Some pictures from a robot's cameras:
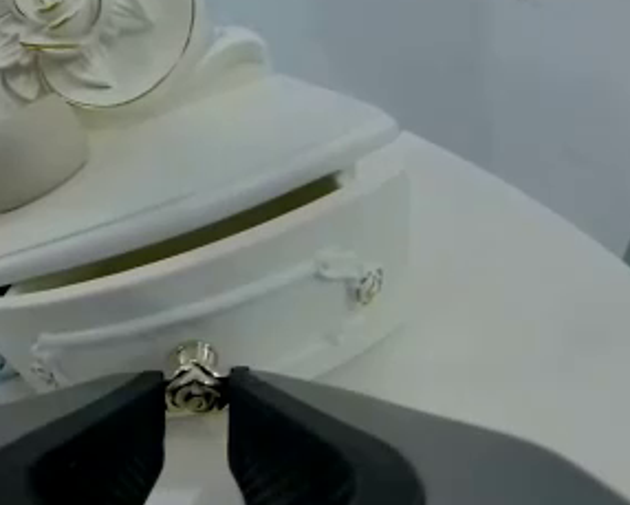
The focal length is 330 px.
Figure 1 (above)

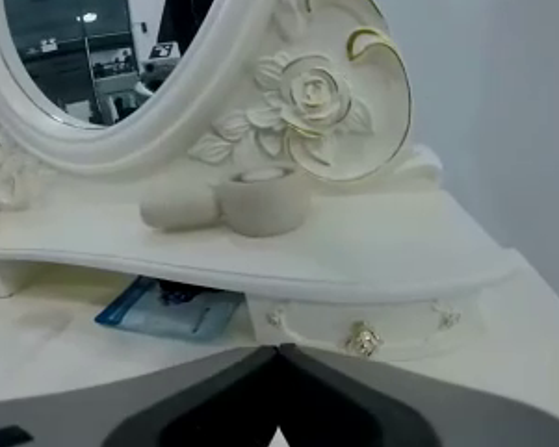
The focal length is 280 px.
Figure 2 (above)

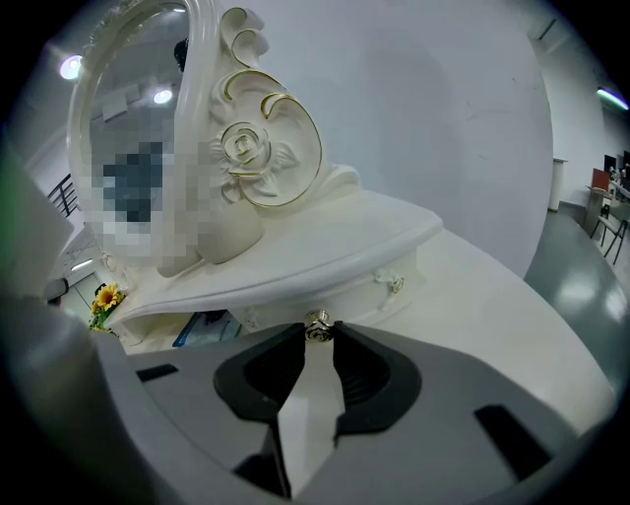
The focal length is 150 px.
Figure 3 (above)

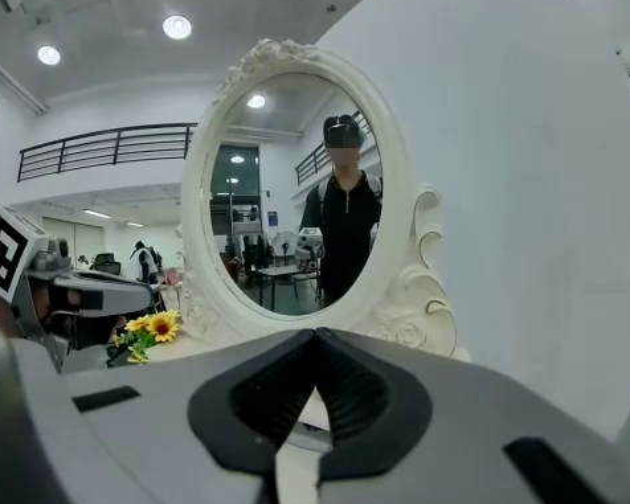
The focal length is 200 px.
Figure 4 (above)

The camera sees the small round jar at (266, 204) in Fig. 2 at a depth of 199 mm.
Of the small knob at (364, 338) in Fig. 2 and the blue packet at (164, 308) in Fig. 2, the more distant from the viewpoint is the blue packet.
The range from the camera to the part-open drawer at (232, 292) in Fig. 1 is 109 mm.
